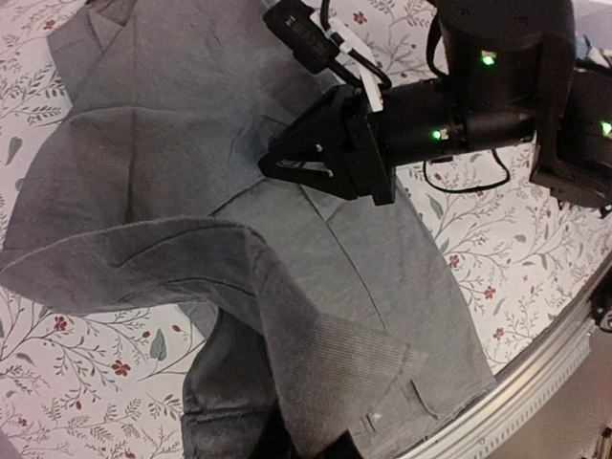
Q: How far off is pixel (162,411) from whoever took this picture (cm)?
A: 27.2
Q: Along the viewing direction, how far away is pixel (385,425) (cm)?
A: 31.1
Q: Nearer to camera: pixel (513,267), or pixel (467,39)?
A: pixel (467,39)
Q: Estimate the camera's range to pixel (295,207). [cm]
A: 27.9
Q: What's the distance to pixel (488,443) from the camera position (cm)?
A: 35.8
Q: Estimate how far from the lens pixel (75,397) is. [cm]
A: 25.2
